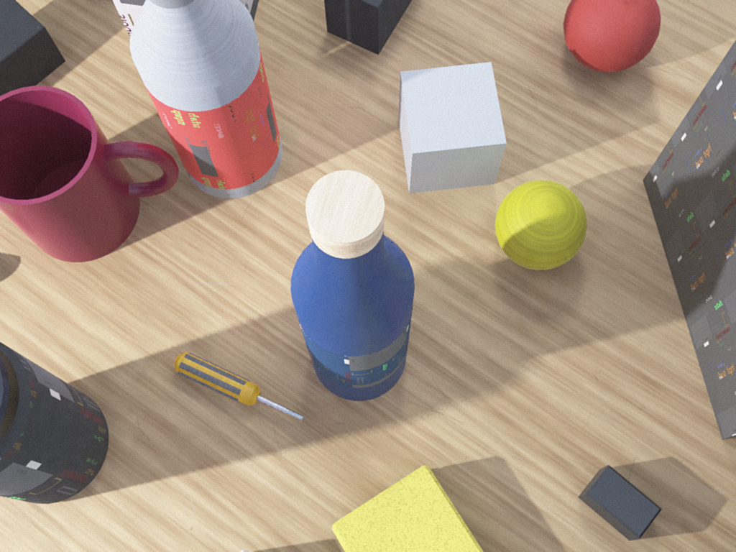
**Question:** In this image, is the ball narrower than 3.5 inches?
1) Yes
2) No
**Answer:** 1

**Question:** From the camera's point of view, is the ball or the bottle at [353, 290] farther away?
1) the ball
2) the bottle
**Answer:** 1

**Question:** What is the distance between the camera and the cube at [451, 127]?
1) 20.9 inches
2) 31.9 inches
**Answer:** 1

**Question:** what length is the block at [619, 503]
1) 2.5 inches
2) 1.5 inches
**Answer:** 2

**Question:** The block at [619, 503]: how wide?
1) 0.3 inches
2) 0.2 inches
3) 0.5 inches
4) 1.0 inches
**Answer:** 4

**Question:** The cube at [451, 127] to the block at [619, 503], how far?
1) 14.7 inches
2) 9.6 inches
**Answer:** 2

